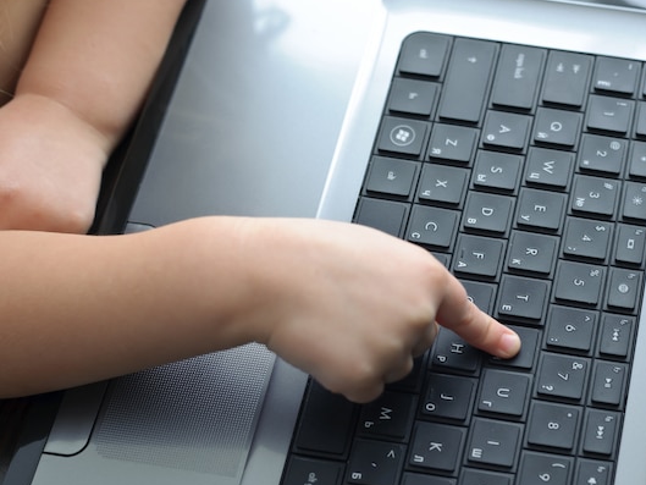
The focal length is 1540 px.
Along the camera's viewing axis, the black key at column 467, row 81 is 25.7 inches out.
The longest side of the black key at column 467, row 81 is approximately 1.4 inches.
